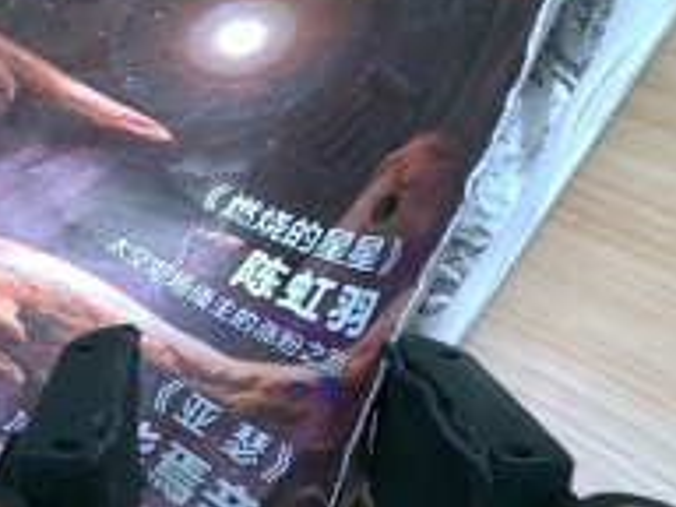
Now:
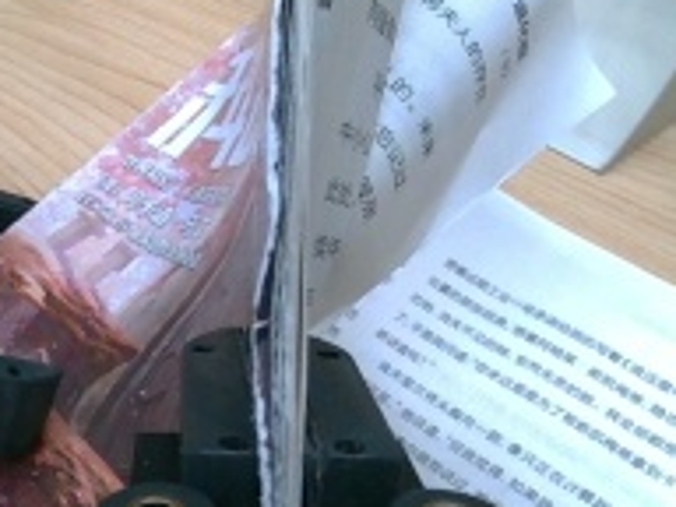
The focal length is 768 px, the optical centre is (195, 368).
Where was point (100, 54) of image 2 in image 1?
out of view
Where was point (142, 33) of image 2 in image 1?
out of view
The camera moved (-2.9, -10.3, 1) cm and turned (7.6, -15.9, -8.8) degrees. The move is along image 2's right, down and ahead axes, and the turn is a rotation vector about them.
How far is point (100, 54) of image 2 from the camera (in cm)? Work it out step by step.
Same point in image 1: out of view, so can't triangulate
Estimated depth: about 31.1 cm
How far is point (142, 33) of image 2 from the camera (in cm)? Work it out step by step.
Same point in image 1: out of view, so can't triangulate
Estimated depth: about 31.5 cm
